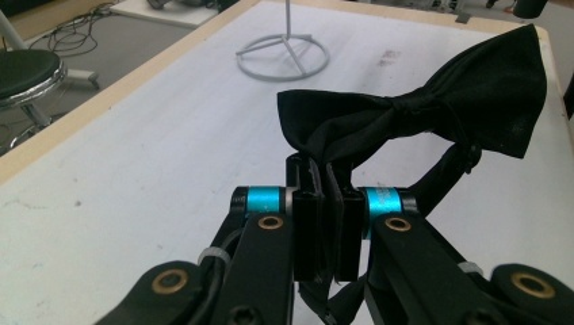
Operator: quick q: point (352,44) farther from cam than point (207,19)?
A: Yes
B: No
Robot: B: No
Operator: For this image, is point (123,31) less than 95 cm away from the camera?
A: No
B: Yes
Robot: A: No
Operator: Give me the range from the camera to point (362,76).
A: 20.3 cm
B: 39.9 cm
Robot: B: 39.9 cm
Operator: What depth does the camera see point (22,76) at?
A: 39.5 cm
B: 86.9 cm
Robot: B: 86.9 cm
Operator: From point (137,176), how far is point (123,31)?
A: 58.4 cm
B: 226.1 cm
C: 115.0 cm
Robot: B: 226.1 cm
Operator: point (378,122) further from lens than point (137,176)
A: Yes
B: No
Robot: B: No
Operator: In the actual world, point (207,19) is how far from point (362,76)?
A: 96.9 cm
B: 46.2 cm
C: 203.3 cm
D: 22.1 cm
Robot: C: 203.3 cm
